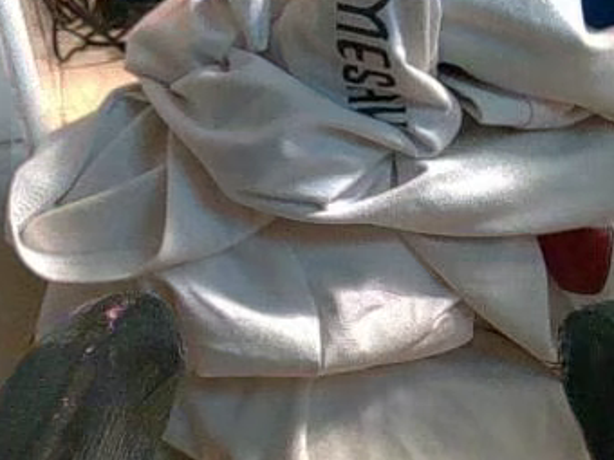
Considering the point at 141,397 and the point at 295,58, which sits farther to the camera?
the point at 295,58

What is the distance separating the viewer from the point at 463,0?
18.9cm

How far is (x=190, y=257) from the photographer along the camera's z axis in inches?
8.55

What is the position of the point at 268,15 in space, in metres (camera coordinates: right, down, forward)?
(-0.011, -0.061, 0.209)

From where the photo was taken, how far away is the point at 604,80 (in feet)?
0.659

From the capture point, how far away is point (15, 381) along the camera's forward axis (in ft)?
0.238

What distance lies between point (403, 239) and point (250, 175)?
51 millimetres

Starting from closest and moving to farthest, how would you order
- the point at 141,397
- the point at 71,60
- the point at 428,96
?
1. the point at 141,397
2. the point at 428,96
3. the point at 71,60

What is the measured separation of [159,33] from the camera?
0.788 feet

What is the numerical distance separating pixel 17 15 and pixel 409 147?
193mm

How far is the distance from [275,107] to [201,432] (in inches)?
4.58

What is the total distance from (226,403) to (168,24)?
12.5 cm

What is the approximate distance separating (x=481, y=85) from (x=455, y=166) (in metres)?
0.024

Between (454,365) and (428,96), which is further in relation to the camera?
(454,365)

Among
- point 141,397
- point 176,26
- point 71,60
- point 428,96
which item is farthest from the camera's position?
point 71,60

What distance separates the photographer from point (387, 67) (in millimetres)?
190

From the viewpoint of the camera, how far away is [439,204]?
208 mm

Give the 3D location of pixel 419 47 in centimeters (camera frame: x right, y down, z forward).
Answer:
(2.9, -4.6, 18.8)

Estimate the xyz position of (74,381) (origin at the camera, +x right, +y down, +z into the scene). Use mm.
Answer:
(-23, 15, 71)

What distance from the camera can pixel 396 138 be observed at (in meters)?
0.202

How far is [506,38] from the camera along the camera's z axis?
194 mm

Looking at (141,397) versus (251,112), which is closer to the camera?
(141,397)

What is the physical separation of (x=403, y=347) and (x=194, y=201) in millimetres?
78
